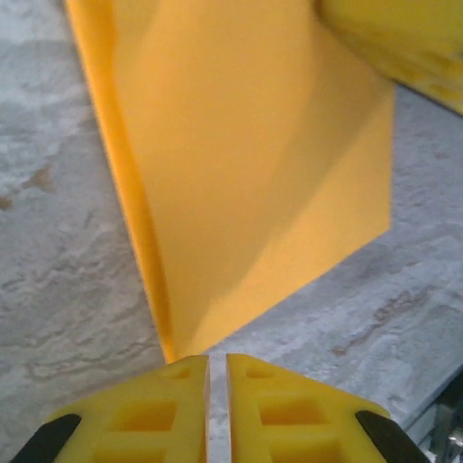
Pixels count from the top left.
Q1. Am I, at my fingertips, closer than 1 inch to the orange paper sheet near 247,127? Return a boolean.
A1. false

